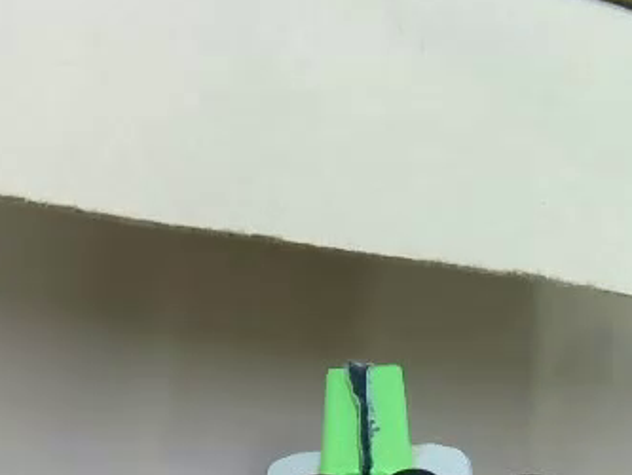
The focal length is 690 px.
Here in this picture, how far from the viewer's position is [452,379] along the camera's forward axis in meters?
0.28

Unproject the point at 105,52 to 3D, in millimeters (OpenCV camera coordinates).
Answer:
(-61, -53, 186)

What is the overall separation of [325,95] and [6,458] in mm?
178

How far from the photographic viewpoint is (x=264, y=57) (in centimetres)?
19.5

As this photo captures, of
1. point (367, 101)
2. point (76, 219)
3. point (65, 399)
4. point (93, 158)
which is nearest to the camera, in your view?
point (93, 158)

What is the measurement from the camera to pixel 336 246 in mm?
169

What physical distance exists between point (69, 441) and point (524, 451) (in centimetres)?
18.3

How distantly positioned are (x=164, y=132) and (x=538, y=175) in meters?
0.11

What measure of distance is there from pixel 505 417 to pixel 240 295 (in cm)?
12.2

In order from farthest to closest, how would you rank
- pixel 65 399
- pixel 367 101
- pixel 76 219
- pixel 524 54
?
1. pixel 76 219
2. pixel 65 399
3. pixel 524 54
4. pixel 367 101

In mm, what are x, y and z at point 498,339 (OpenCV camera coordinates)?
(79, 44, 290)

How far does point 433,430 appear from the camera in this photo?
268 mm

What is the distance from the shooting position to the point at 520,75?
21.1 cm

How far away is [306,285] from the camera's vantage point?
28.6 centimetres

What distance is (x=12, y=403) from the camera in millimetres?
243

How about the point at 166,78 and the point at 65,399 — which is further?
the point at 65,399

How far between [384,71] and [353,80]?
0.42 inches

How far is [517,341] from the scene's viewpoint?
29.1cm

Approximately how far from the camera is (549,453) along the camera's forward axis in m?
0.27

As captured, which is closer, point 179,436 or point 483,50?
point 483,50

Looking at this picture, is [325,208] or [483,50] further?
[483,50]

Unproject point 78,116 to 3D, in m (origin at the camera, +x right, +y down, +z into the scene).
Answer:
(-0.064, -0.032, 0.175)

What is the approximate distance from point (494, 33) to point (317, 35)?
0.06 metres
